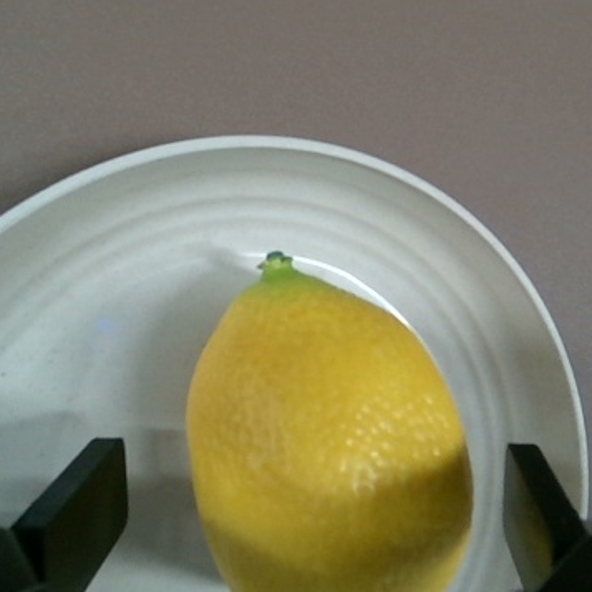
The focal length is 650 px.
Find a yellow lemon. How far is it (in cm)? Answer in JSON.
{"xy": [327, 440], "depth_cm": 12.2}
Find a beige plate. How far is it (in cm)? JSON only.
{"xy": [37, 307], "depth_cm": 14.9}
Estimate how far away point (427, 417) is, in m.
0.131
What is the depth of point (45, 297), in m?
0.150
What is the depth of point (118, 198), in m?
0.149
